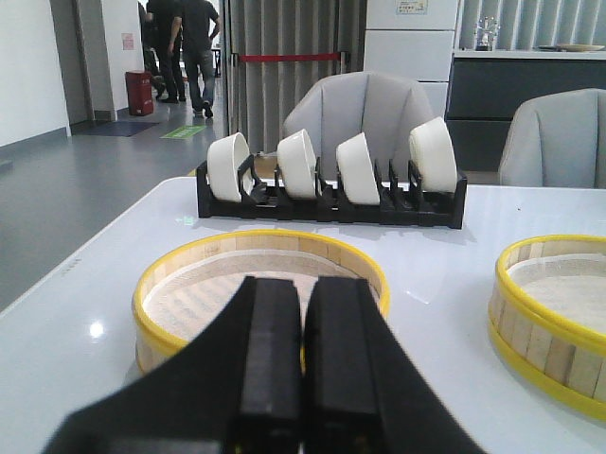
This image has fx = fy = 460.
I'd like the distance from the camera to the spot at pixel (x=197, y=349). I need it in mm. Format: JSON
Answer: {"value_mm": 82}
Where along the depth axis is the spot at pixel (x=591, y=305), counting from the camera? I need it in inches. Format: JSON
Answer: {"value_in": 17.3}
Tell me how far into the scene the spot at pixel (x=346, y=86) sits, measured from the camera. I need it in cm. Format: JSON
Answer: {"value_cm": 156.6}
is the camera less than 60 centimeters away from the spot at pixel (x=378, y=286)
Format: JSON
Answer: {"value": true}
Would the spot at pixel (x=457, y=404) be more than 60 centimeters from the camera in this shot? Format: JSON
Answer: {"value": false}
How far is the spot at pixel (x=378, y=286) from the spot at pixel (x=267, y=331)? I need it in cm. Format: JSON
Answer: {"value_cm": 33.9}
